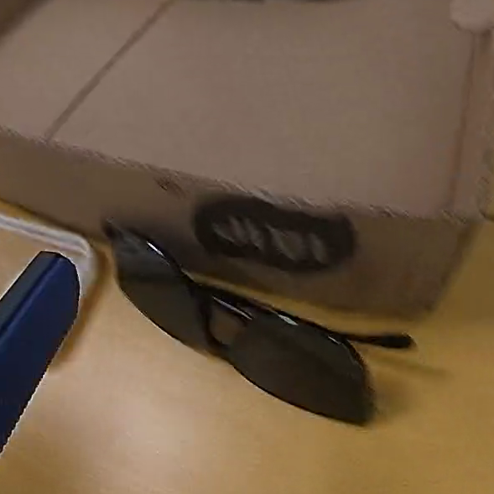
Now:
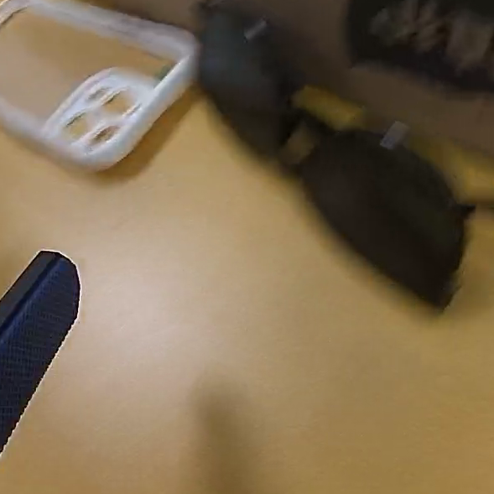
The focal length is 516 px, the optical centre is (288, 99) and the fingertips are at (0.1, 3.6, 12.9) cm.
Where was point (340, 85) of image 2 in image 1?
[215, 269]
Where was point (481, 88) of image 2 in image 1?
[314, 269]
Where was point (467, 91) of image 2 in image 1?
[305, 271]
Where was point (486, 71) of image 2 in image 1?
[313, 258]
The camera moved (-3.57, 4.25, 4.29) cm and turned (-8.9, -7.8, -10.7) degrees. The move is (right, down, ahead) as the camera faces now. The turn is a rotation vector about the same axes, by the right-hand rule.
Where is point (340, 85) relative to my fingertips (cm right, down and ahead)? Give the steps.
Same point in image 1: (215, 269)
Lens distortion: too large to triangulate
Estimated depth ≈ 20.1 cm
Right of the camera = (x - centre x) × depth / focal length = (340 - 288) × 20.1 / 516 = 2.0 cm
Down from the camera = (y - centre y) × depth / focal length = (85 - 99) × 20.1 / 516 = -0.5 cm
Offset = (right, down, depth) - fingertips = (2.0, -0.5, 20.1) - (0.1, 3.6, 12.9) = (1.9, -4.1, 7.2) cm
Would the fingertips close on that exact spot? no
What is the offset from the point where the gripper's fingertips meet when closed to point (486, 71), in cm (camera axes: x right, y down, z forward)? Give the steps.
Same point in image 1: (313, 258)
Lens distortion: too large to triangulate
Estimated depth ≈ 15.1 cm
Right of the camera ≈ 6.1 cm
Down from the camera ≈ -0.9 cm
Offset = (right, down, depth) - fingertips = (6.1, -0.9, 15.1) - (0.1, 3.6, 12.9) = (6.0, -4.5, 2.2) cm
Would the fingertips close on that exact spot? no
